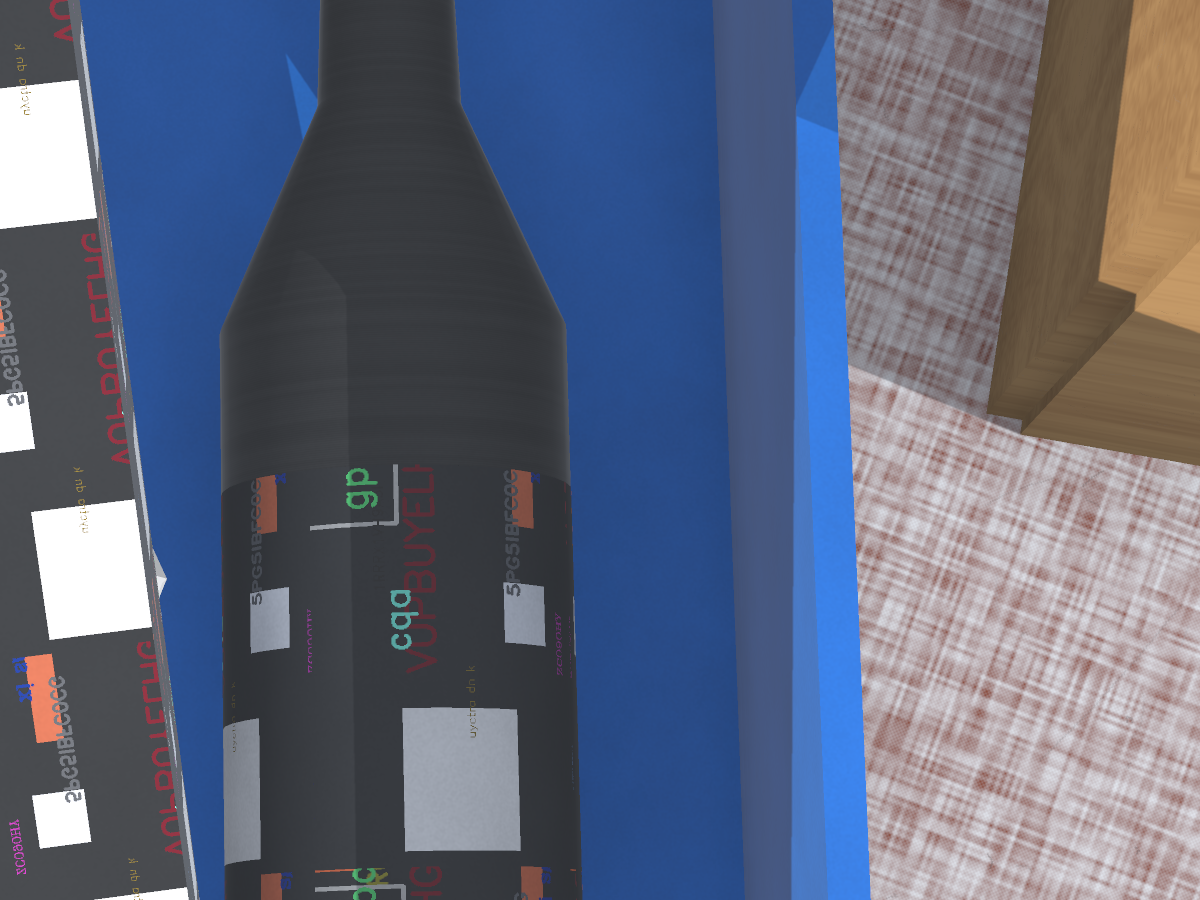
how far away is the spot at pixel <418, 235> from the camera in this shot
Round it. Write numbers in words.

seventy-two centimetres

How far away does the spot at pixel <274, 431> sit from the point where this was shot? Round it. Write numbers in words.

seventy-two centimetres

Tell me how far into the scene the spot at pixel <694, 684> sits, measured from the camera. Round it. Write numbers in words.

seventy-eight centimetres

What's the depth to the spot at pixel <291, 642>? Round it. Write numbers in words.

seventy-one centimetres

